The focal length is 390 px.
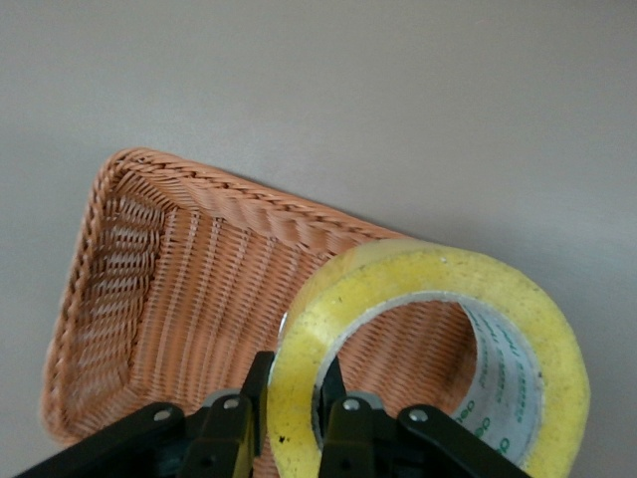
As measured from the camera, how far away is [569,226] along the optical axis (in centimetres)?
31.5

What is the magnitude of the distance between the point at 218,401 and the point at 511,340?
0.358 ft

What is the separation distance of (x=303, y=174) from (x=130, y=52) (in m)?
0.185

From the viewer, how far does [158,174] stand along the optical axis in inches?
11.06

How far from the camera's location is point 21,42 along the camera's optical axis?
1.115ft

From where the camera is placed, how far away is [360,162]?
0.324 m

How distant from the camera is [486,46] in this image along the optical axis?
0.311m

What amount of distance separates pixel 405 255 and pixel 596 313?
0.907 ft

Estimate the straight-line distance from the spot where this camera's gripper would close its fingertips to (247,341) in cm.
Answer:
18.6

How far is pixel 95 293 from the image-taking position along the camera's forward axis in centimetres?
30.2

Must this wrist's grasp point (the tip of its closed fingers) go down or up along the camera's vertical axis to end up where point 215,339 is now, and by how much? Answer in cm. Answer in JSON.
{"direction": "down", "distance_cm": 2.3}

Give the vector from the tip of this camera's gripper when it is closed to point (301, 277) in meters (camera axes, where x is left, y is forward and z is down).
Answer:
(0.007, 0.165, -0.033)

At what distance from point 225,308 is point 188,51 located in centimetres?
22.4

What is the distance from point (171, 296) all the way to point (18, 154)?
191 millimetres

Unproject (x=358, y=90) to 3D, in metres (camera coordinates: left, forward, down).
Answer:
(-0.031, 0.321, -0.128)

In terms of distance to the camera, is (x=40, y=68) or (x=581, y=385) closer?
(x=581, y=385)

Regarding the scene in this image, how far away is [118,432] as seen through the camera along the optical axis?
101 millimetres

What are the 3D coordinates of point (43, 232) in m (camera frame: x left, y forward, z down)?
(0.256, 0.352, -0.010)

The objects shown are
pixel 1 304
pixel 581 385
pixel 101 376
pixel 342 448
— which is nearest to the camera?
pixel 342 448

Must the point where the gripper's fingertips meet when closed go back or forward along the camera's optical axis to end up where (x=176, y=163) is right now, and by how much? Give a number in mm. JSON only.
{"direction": "forward", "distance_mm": 108}

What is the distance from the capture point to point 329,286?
0.136 meters

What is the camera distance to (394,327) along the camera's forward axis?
1.072 feet

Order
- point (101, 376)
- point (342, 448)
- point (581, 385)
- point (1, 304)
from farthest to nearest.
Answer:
point (1, 304) → point (101, 376) → point (581, 385) → point (342, 448)

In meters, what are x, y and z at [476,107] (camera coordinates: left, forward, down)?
(-0.127, 0.315, -0.112)

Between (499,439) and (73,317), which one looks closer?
(499,439)

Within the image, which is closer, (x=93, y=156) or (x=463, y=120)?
(x=463, y=120)

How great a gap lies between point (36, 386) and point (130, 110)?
275mm
